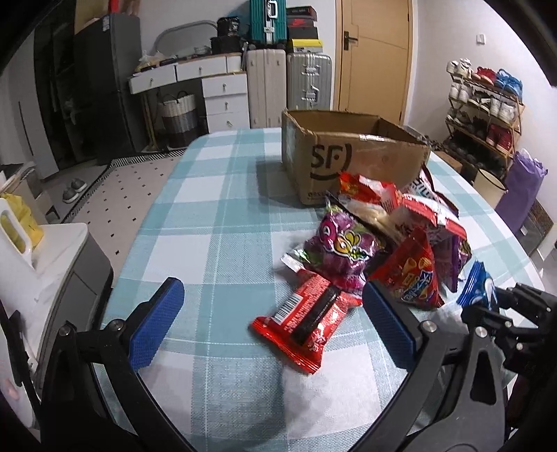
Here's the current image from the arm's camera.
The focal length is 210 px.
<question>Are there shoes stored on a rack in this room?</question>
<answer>Yes, there are shoes on a rack on the right side of the room.</answer>
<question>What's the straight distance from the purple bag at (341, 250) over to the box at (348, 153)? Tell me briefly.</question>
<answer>Close to 0.134 m.</answer>
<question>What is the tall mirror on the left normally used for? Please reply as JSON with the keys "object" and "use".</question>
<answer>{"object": "mirror", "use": "looking at your reflection"}</answer>
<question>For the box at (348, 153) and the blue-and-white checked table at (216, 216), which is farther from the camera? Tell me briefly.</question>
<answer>That's the blue-and-white checked table.</answer>
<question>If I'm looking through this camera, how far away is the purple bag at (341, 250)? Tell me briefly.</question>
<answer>Close to 0.185 m.</answer>
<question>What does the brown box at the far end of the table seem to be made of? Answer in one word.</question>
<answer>Cardboard</answer>
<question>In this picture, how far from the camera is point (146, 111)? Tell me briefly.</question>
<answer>1.548 m or so.</answer>
